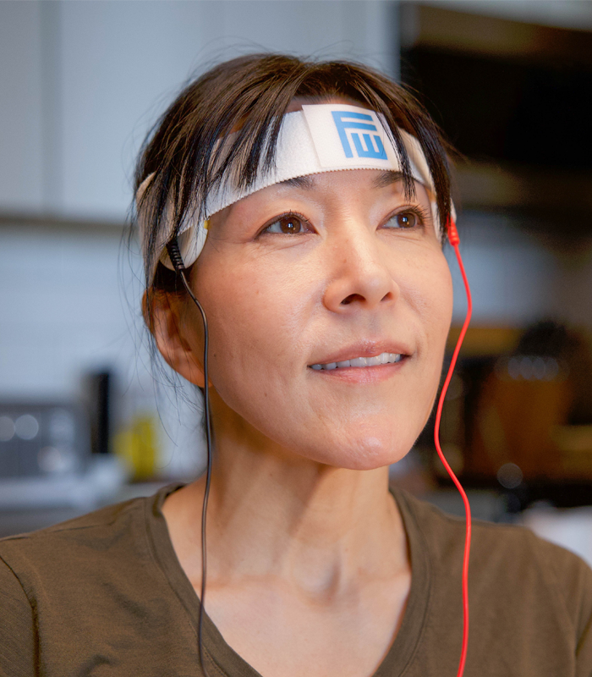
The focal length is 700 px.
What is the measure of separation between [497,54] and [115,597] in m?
2.15

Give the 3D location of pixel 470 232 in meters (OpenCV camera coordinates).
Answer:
(0.68, -0.41, 2.71)

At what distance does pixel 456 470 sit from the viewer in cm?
231

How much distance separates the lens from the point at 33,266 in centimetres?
238

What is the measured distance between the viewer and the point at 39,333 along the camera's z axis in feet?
7.88

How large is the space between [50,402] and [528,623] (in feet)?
5.29

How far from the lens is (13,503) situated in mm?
1970

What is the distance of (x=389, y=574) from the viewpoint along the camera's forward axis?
2.93 feet

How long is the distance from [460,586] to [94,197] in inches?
67.5

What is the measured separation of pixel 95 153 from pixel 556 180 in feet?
5.09

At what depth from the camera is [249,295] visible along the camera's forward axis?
77 cm

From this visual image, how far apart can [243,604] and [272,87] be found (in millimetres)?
604

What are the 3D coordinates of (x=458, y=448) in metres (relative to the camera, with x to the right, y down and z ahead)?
(0.54, 0.36, 2.33)

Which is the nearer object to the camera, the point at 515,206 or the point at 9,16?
the point at 9,16

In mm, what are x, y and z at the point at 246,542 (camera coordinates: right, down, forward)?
(-61, 251, 864)

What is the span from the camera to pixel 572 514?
1843 millimetres

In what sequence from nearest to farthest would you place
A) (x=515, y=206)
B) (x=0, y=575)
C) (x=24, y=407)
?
(x=0, y=575) → (x=24, y=407) → (x=515, y=206)

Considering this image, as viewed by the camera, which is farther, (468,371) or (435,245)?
(468,371)

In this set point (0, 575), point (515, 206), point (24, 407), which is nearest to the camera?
point (0, 575)

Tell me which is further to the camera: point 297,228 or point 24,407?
point 24,407

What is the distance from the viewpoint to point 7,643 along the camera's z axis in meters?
0.72

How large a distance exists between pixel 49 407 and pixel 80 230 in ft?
2.04

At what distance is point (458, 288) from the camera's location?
8.61ft
